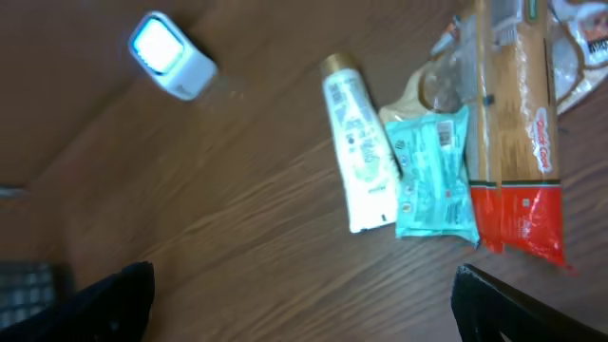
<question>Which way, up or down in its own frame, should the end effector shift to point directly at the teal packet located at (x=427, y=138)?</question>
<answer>down</answer>
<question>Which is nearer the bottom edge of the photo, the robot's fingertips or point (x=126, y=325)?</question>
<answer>point (x=126, y=325)</answer>
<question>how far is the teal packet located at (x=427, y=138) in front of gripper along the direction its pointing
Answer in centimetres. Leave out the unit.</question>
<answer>22.5</answer>
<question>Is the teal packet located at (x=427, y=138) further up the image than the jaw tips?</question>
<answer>yes</answer>
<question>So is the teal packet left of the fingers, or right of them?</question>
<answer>right</answer>
